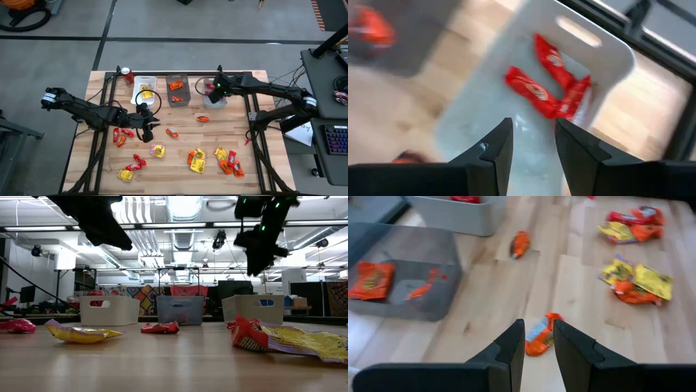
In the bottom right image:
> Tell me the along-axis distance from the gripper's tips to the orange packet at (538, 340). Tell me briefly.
That'd be 0.124 m.
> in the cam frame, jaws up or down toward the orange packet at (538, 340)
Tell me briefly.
I'd say down.
